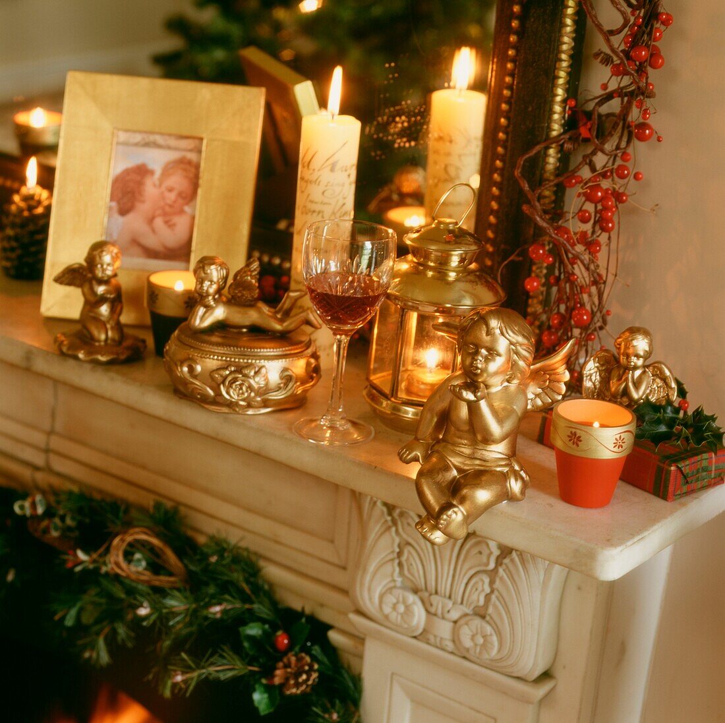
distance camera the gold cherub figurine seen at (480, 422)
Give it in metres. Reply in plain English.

Its depth is about 1.19 m.

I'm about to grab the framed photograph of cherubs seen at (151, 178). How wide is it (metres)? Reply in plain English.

That'd be about 0.23 m.

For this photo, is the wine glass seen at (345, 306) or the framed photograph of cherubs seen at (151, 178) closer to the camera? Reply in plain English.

The wine glass is closer.

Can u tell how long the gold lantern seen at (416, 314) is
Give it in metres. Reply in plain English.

Estimated 0.21 m.

